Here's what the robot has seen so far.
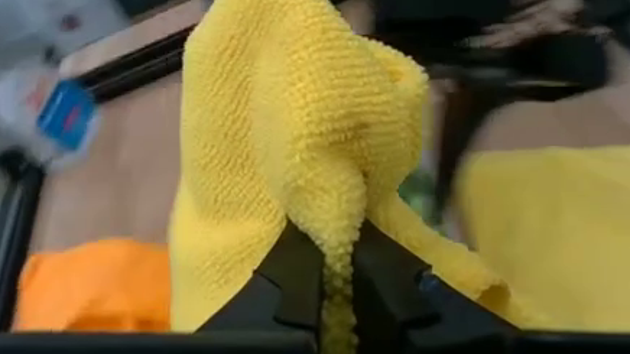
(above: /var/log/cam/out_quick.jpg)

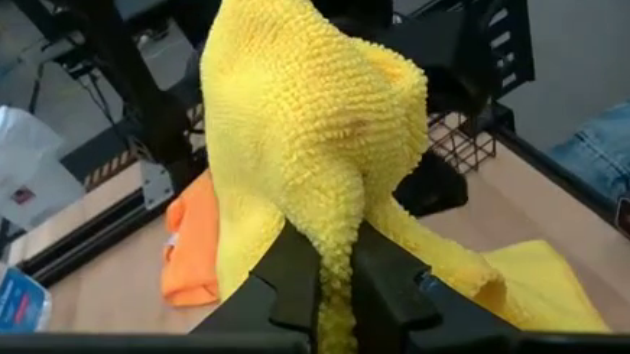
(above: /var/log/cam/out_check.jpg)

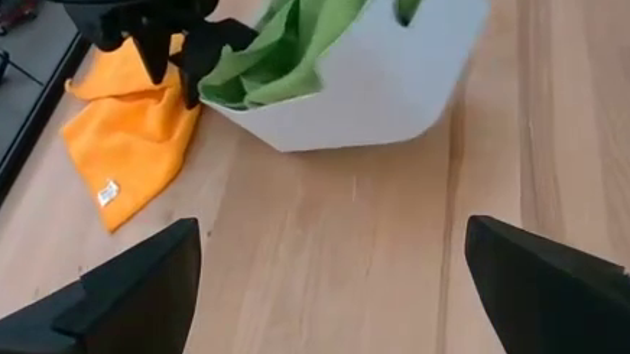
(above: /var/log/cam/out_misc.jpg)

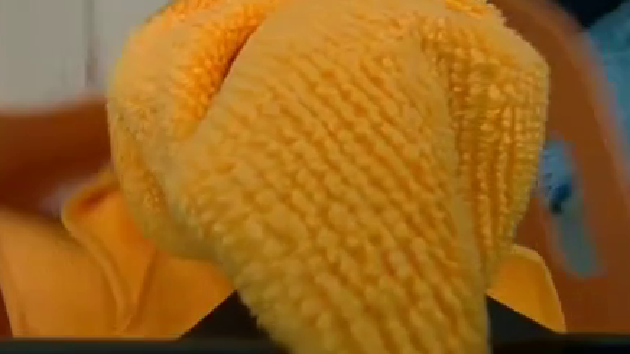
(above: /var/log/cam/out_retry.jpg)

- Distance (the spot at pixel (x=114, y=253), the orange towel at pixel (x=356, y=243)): 15.3 cm.
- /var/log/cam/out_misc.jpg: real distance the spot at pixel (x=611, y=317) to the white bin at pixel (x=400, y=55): 21.8 cm.
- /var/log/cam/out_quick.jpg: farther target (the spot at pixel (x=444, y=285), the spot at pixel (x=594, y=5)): The spot at pixel (x=594, y=5).
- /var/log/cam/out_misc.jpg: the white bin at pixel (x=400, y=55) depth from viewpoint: 26.6 cm.
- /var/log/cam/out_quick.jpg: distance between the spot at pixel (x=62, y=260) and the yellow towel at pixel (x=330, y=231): 54.3 cm.
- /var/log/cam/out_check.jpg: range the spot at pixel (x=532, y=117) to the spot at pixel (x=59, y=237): 152.9 cm.
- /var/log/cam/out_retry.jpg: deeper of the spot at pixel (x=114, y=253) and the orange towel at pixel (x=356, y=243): The spot at pixel (x=114, y=253).
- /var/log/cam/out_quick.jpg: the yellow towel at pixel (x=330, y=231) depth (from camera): 9.0 cm.
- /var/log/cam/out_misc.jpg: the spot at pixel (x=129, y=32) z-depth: 35.7 cm.
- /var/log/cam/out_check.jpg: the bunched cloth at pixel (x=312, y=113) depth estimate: 9.2 cm.
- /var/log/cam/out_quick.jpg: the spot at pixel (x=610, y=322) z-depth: 33.7 cm.
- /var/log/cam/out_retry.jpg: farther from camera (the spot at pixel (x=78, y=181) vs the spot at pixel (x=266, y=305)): The spot at pixel (x=78, y=181).
